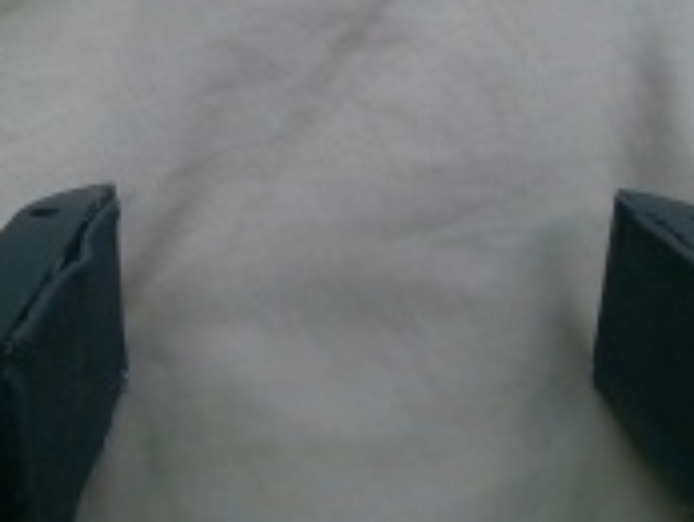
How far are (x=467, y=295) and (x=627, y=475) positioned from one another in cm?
2.5

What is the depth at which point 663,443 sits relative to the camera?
0.288 feet

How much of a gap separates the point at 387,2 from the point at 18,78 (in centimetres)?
5.4

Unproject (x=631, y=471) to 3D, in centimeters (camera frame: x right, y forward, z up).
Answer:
(2.9, 9.5, -2.2)

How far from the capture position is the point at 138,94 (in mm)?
115

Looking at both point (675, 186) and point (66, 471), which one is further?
point (675, 186)

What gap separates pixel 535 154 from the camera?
0.11 meters

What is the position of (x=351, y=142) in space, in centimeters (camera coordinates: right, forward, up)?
(0.0, 11.1, 1.5)

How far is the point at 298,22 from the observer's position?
0.403ft

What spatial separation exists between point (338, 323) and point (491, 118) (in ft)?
0.12

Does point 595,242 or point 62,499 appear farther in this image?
point 595,242

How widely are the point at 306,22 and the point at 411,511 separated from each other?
0.225ft

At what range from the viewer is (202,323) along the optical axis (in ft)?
0.32

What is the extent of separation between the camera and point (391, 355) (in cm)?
9.8

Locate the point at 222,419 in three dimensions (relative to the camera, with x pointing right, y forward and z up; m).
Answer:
(-0.014, 0.095, -0.017)

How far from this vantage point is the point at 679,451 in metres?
0.09

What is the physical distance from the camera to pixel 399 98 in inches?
4.56

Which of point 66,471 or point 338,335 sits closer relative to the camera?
point 66,471

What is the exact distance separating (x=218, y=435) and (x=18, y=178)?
42 mm

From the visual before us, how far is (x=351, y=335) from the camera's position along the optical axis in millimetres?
99
